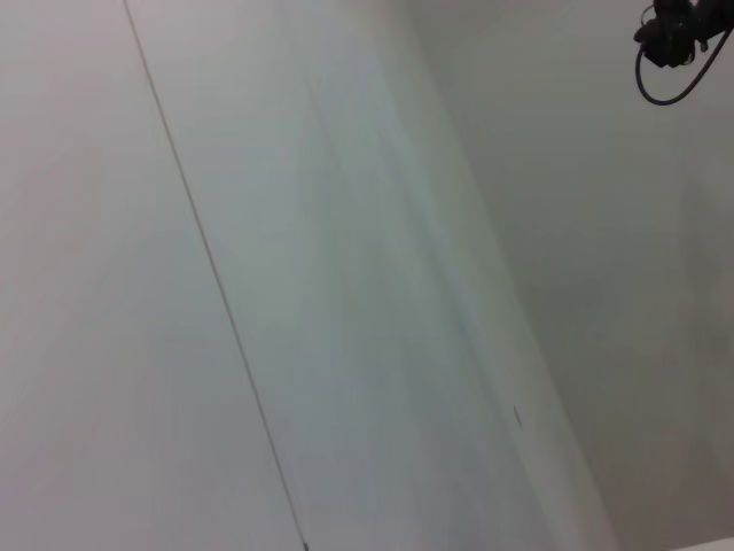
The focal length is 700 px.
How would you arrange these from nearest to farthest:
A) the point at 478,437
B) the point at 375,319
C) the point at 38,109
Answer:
the point at 38,109 < the point at 375,319 < the point at 478,437

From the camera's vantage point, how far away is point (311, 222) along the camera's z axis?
85.7 cm

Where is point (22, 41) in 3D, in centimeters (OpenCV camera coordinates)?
(-26.8, -18.8, 56.0)

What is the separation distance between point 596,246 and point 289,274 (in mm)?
869

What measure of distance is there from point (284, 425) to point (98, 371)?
211 mm

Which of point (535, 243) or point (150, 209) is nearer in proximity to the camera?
point (150, 209)

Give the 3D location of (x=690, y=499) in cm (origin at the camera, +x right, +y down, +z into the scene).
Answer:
(64.0, 42.8, 136.3)

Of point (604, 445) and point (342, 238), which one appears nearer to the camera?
point (342, 238)

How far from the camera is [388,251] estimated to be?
1.01m

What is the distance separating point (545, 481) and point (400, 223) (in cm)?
51.7

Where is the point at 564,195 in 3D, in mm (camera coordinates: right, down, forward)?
(426, -172, 1457)

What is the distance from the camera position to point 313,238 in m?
0.85

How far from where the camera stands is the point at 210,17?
834 millimetres

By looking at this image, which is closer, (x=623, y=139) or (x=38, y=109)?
(x=38, y=109)

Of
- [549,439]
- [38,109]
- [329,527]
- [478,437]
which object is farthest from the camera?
[549,439]

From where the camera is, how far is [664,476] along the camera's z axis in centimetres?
138.2

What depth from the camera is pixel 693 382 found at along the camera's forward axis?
1.36 m

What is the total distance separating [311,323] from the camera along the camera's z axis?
0.77 metres

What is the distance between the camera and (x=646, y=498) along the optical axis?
1396 millimetres

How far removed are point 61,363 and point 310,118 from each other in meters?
0.57

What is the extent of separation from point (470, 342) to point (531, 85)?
2.087ft

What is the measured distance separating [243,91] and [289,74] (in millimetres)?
145

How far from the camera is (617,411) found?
1.42 meters
